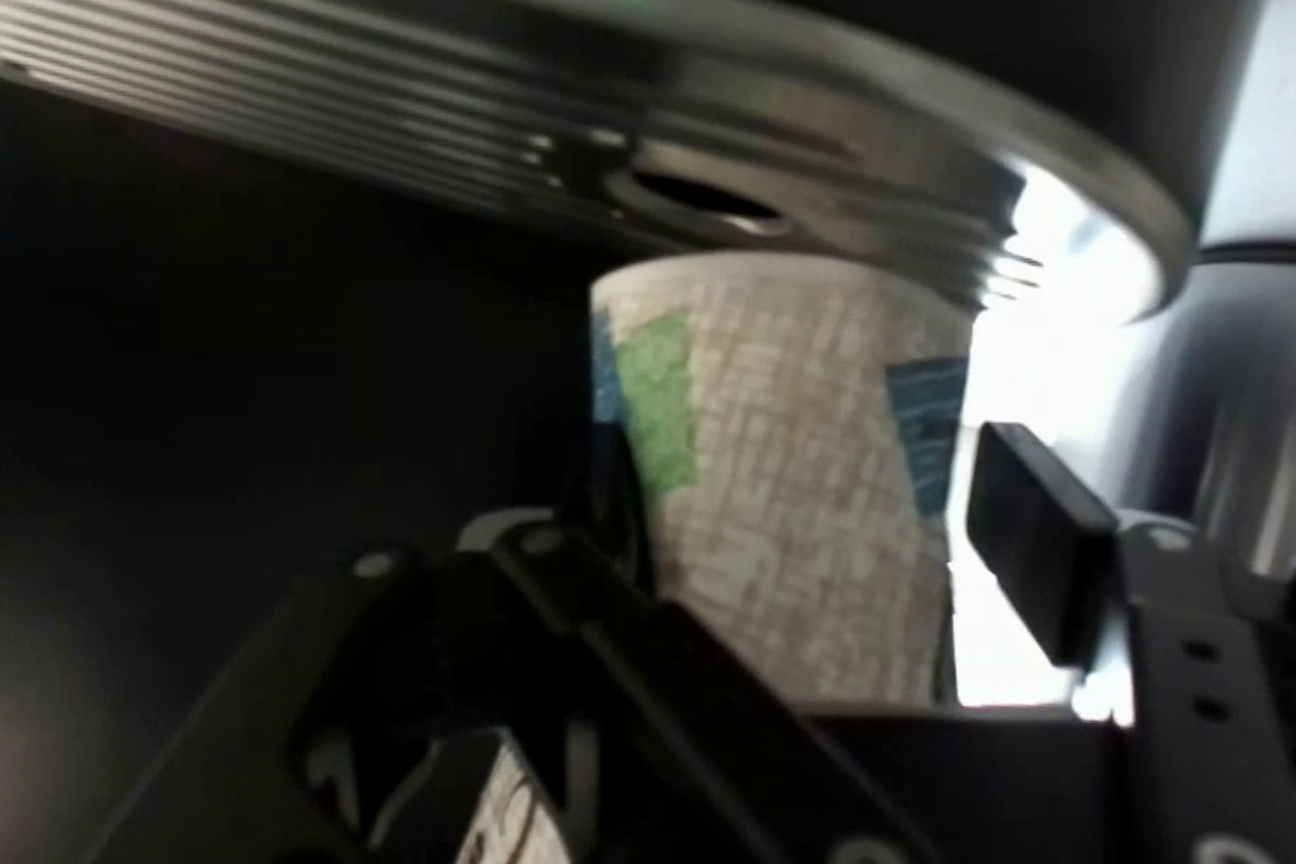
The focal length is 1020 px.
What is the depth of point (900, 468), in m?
0.15
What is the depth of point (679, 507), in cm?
14.7
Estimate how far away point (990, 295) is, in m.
0.14
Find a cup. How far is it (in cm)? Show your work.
Pixel: (776, 405)
Edges: (594, 467), (948, 485)
Apparent span = √((948 − 594)² + (485 − 467)²) = 354 px
Actual span ≈ 5.3 cm
Depth = focal length × actual span ÷ apparent span = 1020 × 5.3 ÷ 354 = 15.3 cm
